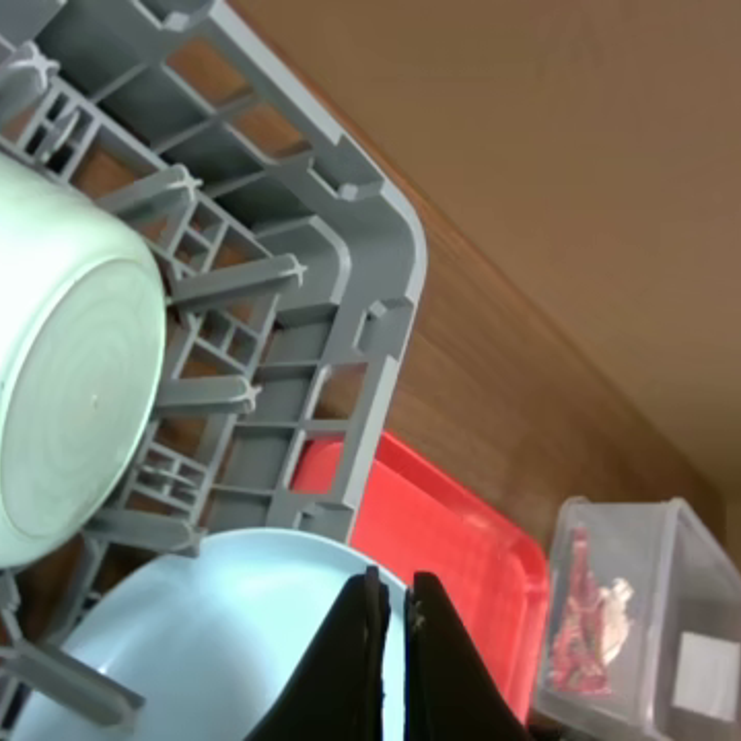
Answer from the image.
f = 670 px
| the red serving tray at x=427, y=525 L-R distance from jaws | Right 1.9 cm. |
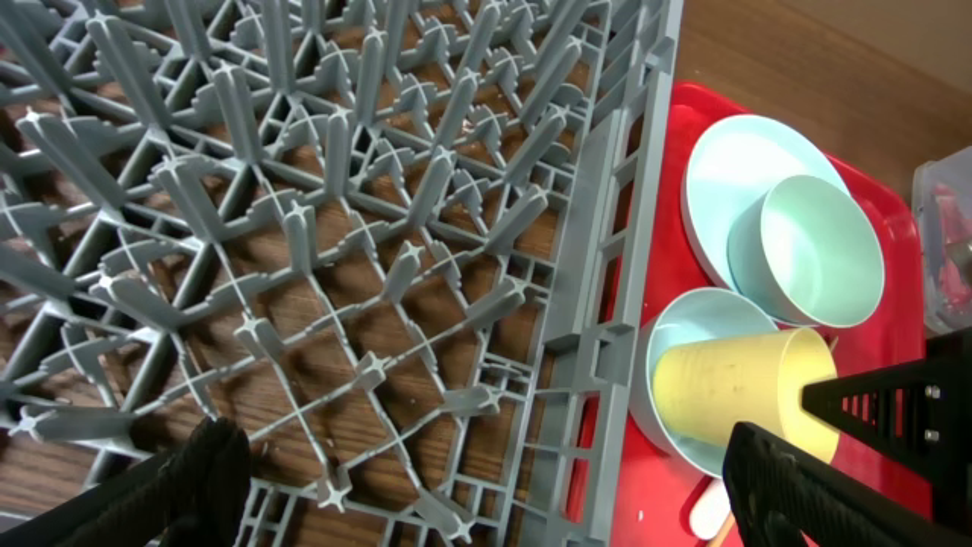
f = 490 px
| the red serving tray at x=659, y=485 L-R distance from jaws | Right 11.5 cm. |
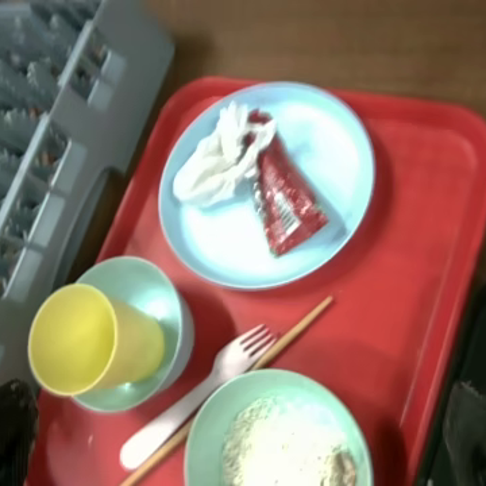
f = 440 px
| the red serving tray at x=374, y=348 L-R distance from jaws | Right 9.4 cm. |
